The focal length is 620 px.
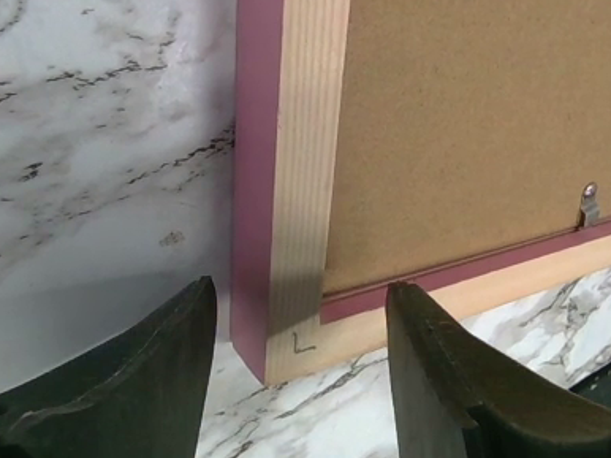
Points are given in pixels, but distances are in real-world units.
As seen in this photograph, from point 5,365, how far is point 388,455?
151mm

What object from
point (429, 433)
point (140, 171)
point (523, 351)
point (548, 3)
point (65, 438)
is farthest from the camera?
point (523, 351)

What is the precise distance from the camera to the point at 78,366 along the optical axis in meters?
0.094

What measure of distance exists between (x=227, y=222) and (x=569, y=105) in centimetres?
11.3

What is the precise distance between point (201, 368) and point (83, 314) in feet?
0.106

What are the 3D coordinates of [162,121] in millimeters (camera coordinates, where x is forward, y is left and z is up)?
(134, 31, 23)

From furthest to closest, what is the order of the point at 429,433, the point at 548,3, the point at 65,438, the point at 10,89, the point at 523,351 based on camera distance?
the point at 523,351 → the point at 548,3 → the point at 10,89 → the point at 429,433 → the point at 65,438

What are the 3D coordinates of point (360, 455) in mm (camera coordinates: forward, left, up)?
(229, -20, -84)

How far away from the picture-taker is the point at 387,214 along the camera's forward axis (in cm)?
16.6

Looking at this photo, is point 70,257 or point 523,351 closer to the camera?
point 70,257

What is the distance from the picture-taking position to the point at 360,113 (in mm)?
148

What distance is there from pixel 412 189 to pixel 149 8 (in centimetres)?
8.2

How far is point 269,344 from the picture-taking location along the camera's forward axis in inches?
5.93

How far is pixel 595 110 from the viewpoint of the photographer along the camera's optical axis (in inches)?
7.73

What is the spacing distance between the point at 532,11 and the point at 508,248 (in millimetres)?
75

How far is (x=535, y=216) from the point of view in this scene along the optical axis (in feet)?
0.665

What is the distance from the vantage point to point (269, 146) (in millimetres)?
129

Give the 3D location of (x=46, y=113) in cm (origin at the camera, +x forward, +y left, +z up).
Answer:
(12.1, 5.0, 2.2)

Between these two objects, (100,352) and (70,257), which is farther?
(70,257)

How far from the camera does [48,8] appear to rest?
0.114m

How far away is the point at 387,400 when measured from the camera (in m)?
0.222

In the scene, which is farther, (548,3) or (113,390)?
(548,3)

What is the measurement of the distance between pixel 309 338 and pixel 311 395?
0.049 m
